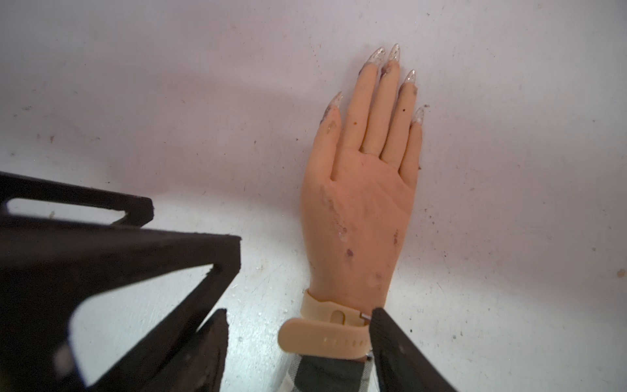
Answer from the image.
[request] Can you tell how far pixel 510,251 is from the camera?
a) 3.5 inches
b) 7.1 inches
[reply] b) 7.1 inches
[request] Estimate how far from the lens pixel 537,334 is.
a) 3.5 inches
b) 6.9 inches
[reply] b) 6.9 inches
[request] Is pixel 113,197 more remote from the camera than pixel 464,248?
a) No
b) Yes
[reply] a) No
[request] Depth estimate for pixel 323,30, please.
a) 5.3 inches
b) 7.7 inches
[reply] b) 7.7 inches
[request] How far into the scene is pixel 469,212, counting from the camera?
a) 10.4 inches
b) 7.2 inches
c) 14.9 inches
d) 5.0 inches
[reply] b) 7.2 inches
